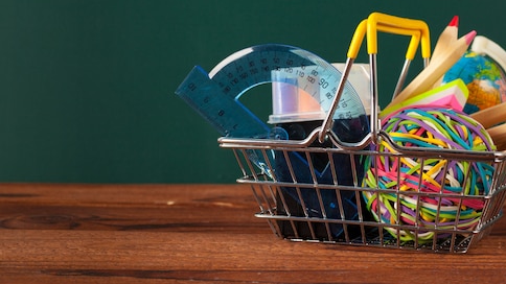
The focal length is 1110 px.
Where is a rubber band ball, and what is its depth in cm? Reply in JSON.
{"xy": [428, 176], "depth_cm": 57.5}
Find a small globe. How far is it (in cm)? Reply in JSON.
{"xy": [480, 80], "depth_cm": 66.6}
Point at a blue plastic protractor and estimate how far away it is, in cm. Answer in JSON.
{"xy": [255, 73], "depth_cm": 60.3}
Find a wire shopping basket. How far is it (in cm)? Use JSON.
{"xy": [375, 176], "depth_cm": 58.5}
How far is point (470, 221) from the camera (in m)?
0.585
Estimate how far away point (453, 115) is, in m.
0.586
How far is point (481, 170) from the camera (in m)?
0.577
